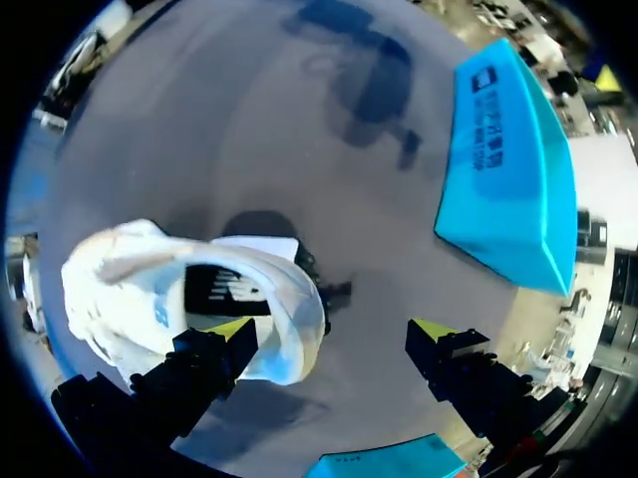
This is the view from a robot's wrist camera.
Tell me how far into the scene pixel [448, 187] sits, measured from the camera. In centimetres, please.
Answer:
About 22.9 cm from the camera.
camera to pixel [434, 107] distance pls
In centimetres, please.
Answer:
Somewhere near 23.1 cm.
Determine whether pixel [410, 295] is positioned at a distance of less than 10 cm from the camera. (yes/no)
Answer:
No.
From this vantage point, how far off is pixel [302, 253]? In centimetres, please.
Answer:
Its depth is about 19.3 cm.
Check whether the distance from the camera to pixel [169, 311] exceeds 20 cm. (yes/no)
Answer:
No.
